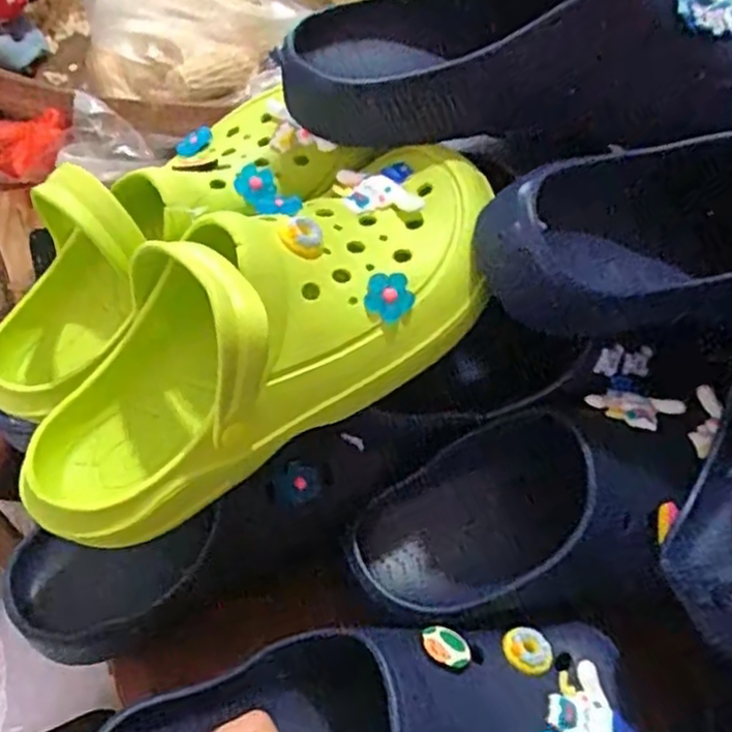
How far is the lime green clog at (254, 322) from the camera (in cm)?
36.7
